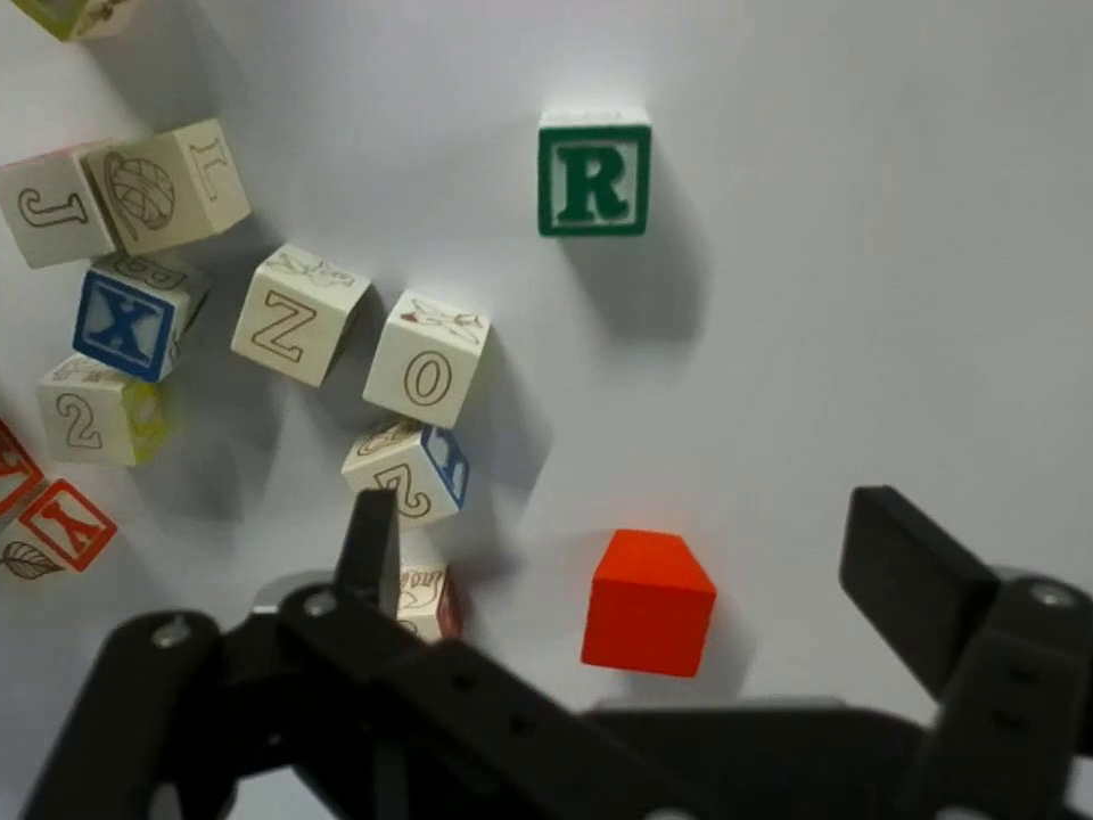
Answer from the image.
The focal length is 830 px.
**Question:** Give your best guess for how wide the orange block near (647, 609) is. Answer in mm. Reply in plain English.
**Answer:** The breadth of the orange block near (647, 609) is about 40 mm.

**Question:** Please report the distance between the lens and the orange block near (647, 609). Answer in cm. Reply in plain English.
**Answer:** The z-distance from the camera to the orange block near (647, 609) is 27.9 cm.

